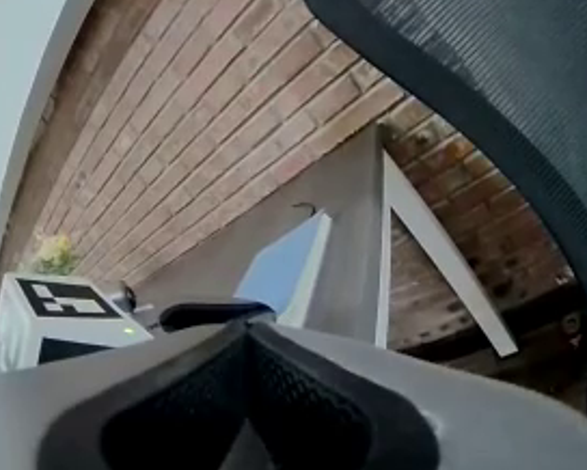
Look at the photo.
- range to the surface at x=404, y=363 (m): 0.09
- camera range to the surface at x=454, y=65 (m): 0.23
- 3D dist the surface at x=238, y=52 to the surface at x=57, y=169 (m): 0.88
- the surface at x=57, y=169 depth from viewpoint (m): 1.02
